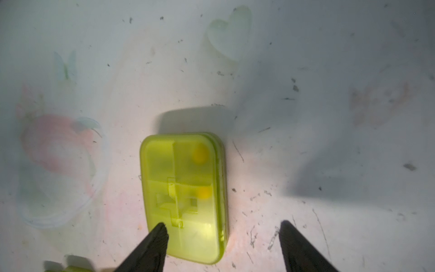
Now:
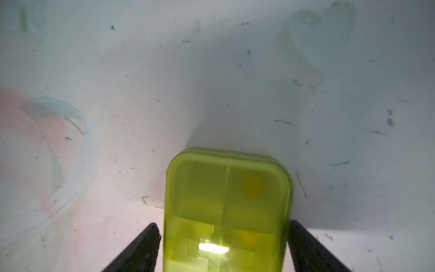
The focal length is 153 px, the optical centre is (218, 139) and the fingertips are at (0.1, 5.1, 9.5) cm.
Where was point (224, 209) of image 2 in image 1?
[175, 173]
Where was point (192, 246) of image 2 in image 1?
[159, 202]
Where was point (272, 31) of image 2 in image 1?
[198, 41]
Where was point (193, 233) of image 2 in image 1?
[159, 193]
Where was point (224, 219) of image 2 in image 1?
[177, 180]
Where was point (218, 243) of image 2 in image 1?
[175, 197]
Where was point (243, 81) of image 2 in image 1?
[185, 80]
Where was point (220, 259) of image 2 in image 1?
[178, 209]
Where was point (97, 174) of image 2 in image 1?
[112, 163]
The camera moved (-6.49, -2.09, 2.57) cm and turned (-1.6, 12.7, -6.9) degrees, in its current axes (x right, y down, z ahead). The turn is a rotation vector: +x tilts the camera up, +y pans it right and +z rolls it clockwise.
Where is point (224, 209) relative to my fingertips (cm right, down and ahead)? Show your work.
In image 1: (175, 173)
Lens distortion: small
With the camera's turn undone = (175, 173) rotated by (1.6, -12.7, 6.9) degrees = (132, 164)
Parallax in x = 132 - 224 = -92 px
Pixels from centre = 132 - 218 = -86 px
Depth = (focal length · move right - pixels from centre · move ahead) / parallax = (153 · (-6.49) - (-86) · 2.57) / (-92) = (-992.97 - (-221.02)) / (-92) = -771.95 / (-92) = 8.4 cm
Right of the camera ≈ 0.3 cm
Down from the camera ≈ 3.5 cm
Offset = (right, down, depth) - fingertips = (0.3, 3.5, 8.4) - (0.1, 5.1, 9.5) = (0.2, -1.6, -1.1) cm
Between the fingers? no
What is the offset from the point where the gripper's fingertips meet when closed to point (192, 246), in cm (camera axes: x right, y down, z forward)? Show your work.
In image 1: (159, 202)
Lens distortion: small
With the camera's turn undone = (159, 202) rotated by (1.6, -12.7, 6.9) degrees = (108, 194)
Parallax in x = 108 - 192 = -84 px
Pixels from centre = 108 - 218 = -110 px
Depth = (focal length · move right - pixels from centre · move ahead) / parallax = (153 · (-6.49) - (-110) · 2.57) / (-84) = (-992.97 - (-282.7)) / (-84) = -710.27 / (-84) = 8.5 cm
Right of the camera ≈ -1.5 cm
Down from the camera ≈ 5.5 cm
Offset = (right, down, depth) - fingertips = (-1.5, 5.5, 8.5) - (0.1, 5.1, 9.5) = (-1.6, 0.4, -1.0) cm
Between the fingers? yes
